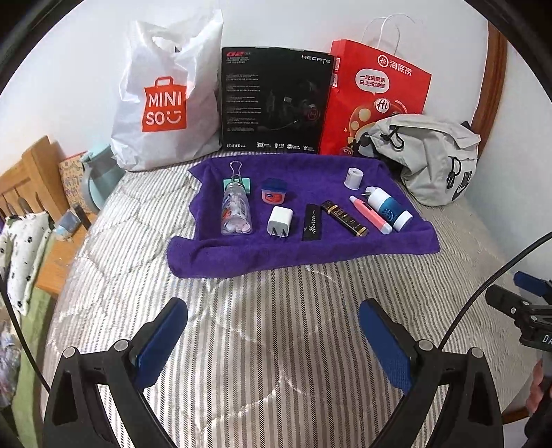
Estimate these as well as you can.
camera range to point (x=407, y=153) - 33.0 centimeters.
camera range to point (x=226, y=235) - 27.1 centimeters.
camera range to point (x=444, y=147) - 28.5 centimeters.
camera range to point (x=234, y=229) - 27.0 centimeters.
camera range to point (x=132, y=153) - 34.2 centimeters.
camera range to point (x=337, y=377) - 16.0 centimeters.
